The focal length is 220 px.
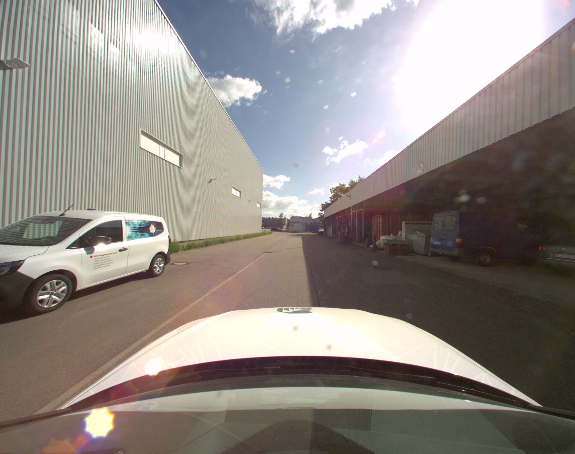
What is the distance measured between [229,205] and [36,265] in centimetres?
2426

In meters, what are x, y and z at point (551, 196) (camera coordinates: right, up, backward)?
(20.33, 2.23, -16.84)

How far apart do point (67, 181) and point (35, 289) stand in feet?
23.5

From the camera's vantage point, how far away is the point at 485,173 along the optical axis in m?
13.0

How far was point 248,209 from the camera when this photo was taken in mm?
36893

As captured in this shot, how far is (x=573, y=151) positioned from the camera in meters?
9.38

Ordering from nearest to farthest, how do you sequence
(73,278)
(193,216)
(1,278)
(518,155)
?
(1,278), (73,278), (518,155), (193,216)

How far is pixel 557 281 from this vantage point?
6189mm

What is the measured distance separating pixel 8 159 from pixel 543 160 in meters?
21.6

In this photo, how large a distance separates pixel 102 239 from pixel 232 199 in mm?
24283

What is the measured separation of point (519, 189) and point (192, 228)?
2549 centimetres

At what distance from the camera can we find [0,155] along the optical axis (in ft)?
21.0

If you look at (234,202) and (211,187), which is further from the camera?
(234,202)

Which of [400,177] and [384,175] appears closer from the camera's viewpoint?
[400,177]

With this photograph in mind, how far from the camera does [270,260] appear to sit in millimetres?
10222

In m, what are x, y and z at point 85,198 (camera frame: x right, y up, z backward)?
(-8.55, 1.13, -8.93)

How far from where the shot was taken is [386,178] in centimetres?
1349

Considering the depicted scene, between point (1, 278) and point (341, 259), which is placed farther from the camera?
point (341, 259)

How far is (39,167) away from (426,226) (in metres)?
18.1

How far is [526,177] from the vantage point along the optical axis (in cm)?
1324

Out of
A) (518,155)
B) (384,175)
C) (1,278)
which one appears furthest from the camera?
(384,175)

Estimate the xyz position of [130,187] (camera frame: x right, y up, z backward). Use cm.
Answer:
(-843, 196, -1125)

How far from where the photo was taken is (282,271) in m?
7.62
